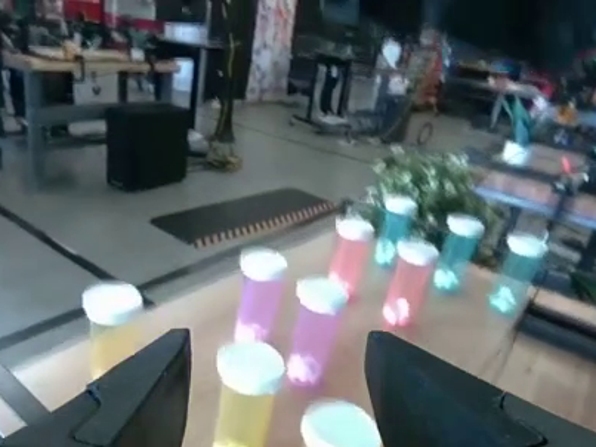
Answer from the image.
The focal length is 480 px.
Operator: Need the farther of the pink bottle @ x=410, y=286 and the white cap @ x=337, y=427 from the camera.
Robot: the pink bottle
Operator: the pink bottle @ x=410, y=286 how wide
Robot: 2.7 cm
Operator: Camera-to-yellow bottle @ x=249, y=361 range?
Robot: 19.2 cm
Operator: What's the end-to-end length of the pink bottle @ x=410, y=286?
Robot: 6.5 cm
